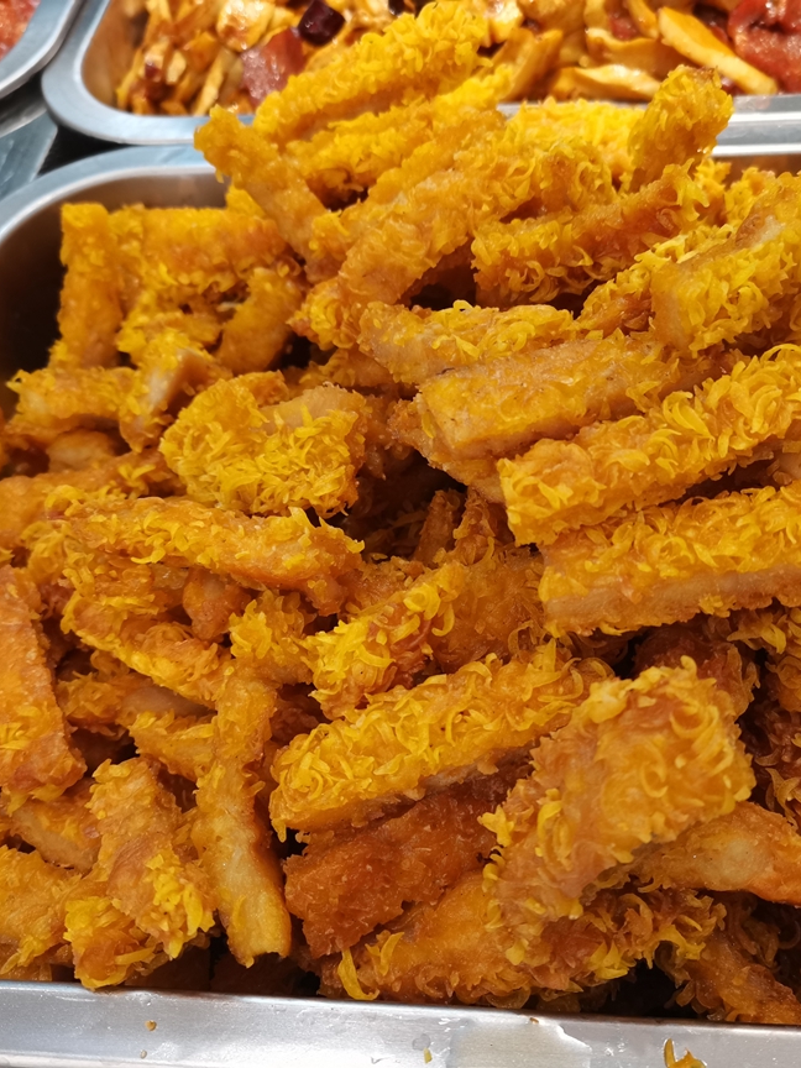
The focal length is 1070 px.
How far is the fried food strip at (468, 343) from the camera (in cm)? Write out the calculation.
Edge pixels: (358, 339), (579, 331)
True size ≈ 5.3 cm
Size in pixels = sqrt((579 - 358)^2 + (339 - 331)^2) = 221 px
Distance = focal length * true size / size in pixels = 1070 * 5.3 / 221 = 25.7 cm
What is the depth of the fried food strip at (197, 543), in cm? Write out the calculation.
Edge pixels: (72, 515), (356, 567)
True size ≈ 8.1 cm
Size in pixels = sqrt((356 - 72)^2 + (567 - 515)^2) = 289 px
Distance = focal length * true size / size in pixels = 1070 * 8.1 / 289 = 30.0 cm
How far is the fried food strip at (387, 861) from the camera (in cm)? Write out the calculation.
Edge pixels: (286, 900), (515, 779)
True size ≈ 6.3 cm
Size in pixels = sqrt((515 - 286)^2 + (900 - 779)^2) = 259 px
Distance = focal length * true size / size in pixels = 1070 * 6.3 / 259 = 26.0 cm
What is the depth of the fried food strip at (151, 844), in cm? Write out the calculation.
Edge pixels: (107, 760), (179, 953)
True size ≈ 5.0 cm
Size in pixels = sqrt((179 - 107)^2 + (953 - 760)^2) = 206 px
Distance = focal length * true size / size in pixels = 1070 * 5.0 / 206 = 26.0 cm
